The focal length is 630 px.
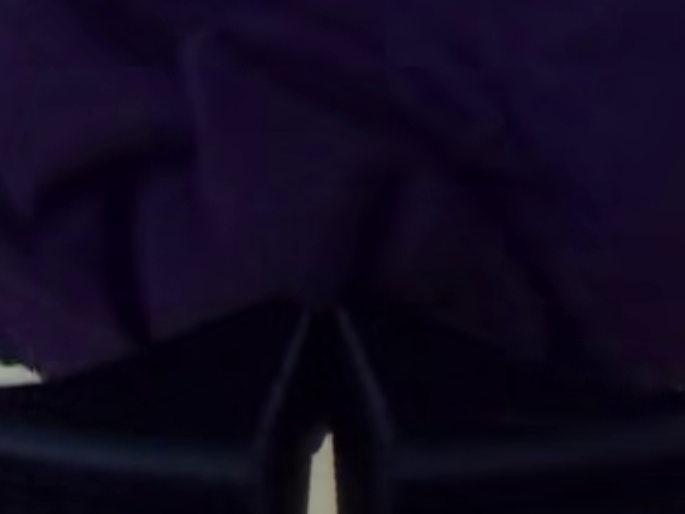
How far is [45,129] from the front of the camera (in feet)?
0.449

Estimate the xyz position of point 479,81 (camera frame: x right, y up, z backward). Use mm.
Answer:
(28, 34, -121)

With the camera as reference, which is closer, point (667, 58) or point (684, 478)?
point (684, 478)

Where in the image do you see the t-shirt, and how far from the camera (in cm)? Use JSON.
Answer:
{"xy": [551, 46], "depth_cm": 11.7}

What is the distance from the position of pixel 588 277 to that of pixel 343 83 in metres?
0.064

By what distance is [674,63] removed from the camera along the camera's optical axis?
0.364 feet

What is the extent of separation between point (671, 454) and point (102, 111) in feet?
0.430

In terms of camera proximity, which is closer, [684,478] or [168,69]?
[684,478]

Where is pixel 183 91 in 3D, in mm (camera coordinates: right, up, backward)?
(-35, 35, -131)

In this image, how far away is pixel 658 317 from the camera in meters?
0.121

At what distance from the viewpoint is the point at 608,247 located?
120mm

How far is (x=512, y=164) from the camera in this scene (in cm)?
12.2

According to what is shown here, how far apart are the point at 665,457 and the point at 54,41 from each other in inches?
5.89

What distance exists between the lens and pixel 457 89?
0.401ft

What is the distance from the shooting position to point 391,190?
0.400 feet

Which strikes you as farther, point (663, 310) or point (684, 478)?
point (663, 310)

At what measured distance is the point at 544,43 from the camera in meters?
0.117

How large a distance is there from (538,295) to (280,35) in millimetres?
76
